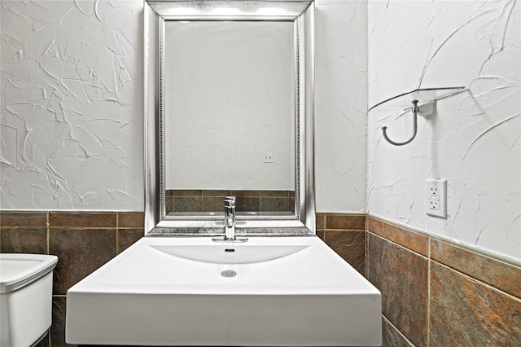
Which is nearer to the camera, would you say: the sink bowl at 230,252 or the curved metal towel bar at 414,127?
The curved metal towel bar, it seems.
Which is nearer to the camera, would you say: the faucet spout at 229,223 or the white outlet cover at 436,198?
The white outlet cover, it seems.
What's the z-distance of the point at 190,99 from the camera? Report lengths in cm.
Close to 160.5 centimetres.
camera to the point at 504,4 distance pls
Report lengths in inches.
The camera is 37.5 inches from the point at 504,4.
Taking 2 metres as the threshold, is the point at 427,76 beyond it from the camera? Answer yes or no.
no
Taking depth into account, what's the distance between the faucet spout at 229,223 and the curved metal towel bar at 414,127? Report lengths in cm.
It comes to 67.6 centimetres.
